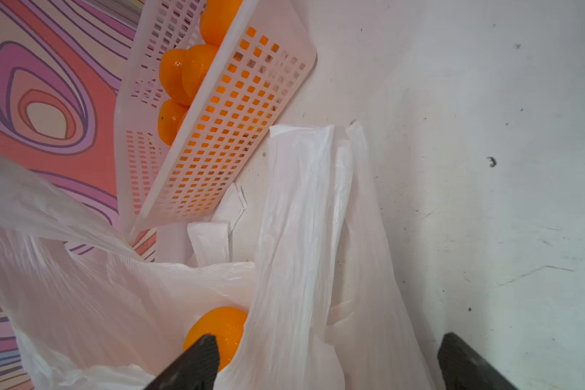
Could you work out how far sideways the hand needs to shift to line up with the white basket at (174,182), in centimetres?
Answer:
Left: 16.4 centimetres
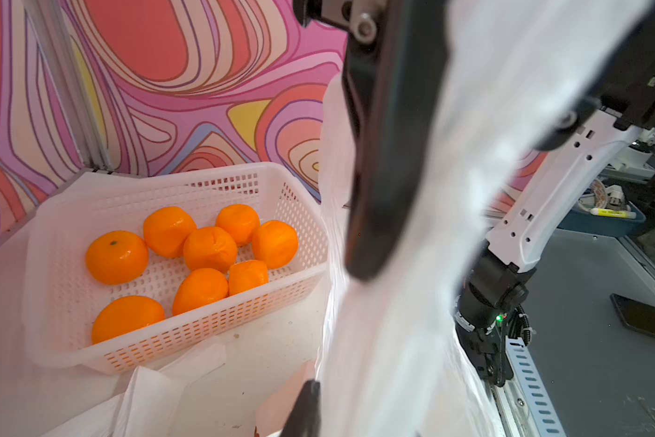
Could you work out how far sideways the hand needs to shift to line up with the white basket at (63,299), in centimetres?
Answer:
Left: 32.5 centimetres
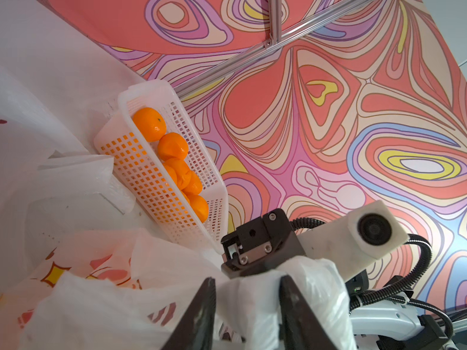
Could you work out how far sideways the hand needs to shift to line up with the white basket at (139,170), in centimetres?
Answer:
Left: 18.6 centimetres
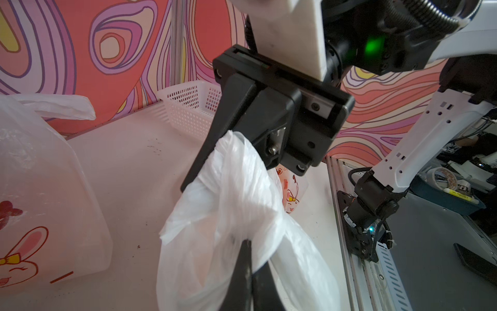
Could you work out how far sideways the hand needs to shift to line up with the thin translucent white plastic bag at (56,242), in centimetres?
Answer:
Left: 24.1 centimetres
